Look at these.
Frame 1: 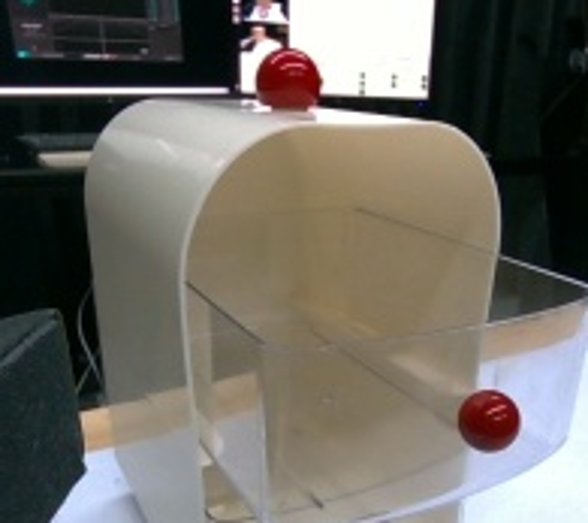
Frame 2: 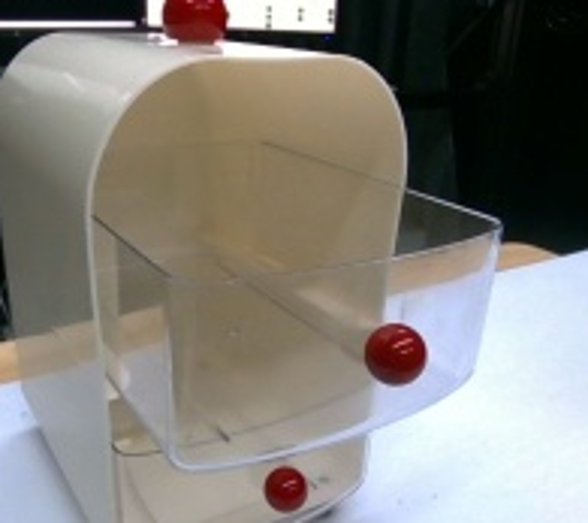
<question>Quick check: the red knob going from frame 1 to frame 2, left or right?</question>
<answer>left</answer>
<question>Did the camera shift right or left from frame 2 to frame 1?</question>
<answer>left</answer>
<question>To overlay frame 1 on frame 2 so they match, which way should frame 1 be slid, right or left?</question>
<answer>left</answer>
